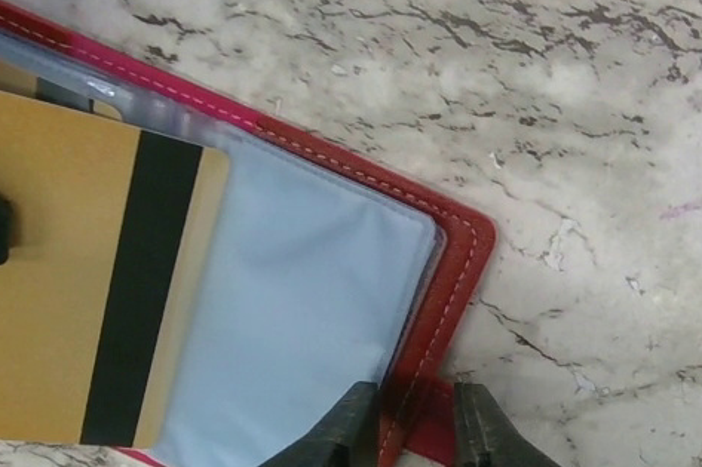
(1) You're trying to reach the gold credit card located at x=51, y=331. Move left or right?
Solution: left
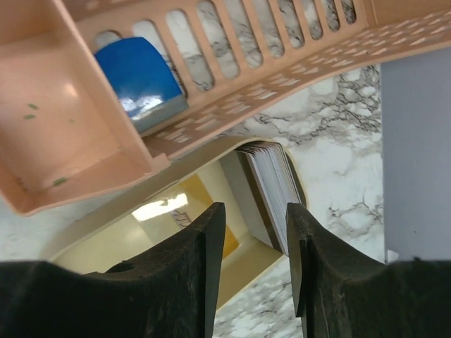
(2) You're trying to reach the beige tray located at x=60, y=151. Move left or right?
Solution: left
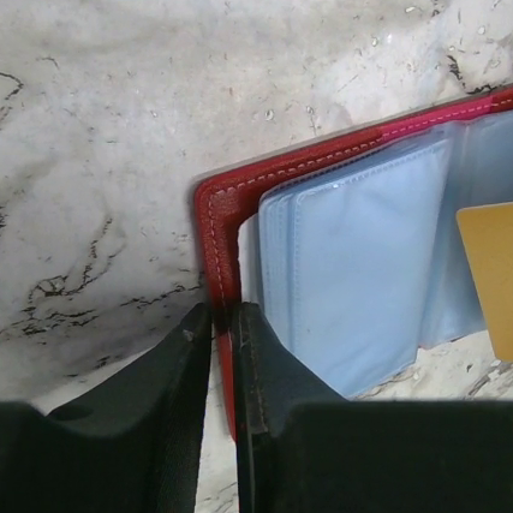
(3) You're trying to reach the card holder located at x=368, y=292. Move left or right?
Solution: right
